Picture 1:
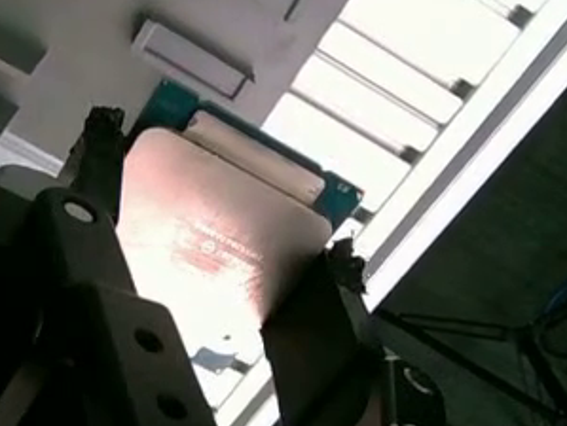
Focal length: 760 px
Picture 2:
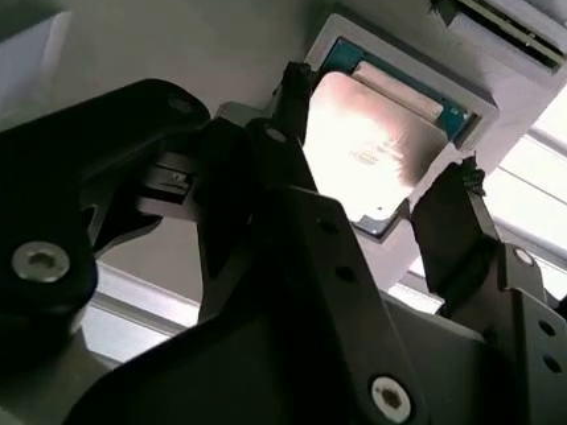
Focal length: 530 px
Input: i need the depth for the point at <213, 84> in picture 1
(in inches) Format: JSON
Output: {"value_in": 14.0}
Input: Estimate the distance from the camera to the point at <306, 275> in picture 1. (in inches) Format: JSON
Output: {"value_in": 6.0}
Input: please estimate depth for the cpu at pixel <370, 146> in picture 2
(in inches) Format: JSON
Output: {"value_in": 6.2}
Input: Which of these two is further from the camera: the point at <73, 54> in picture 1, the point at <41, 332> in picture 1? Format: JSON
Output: {"value": "point at <73, 54> in picture 1"}
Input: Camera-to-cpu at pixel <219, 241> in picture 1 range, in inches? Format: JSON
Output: {"value_in": 5.7}
